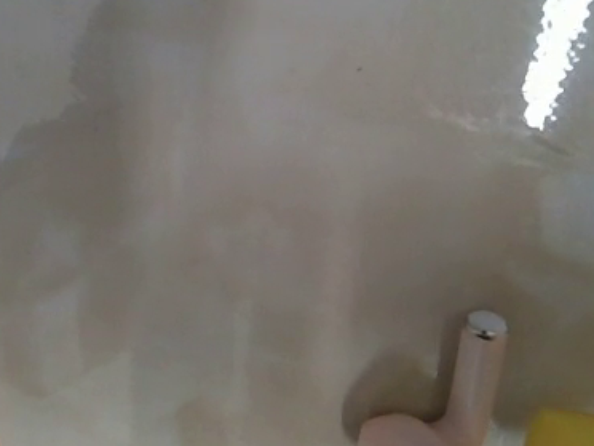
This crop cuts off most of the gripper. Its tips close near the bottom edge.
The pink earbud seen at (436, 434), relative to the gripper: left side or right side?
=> right
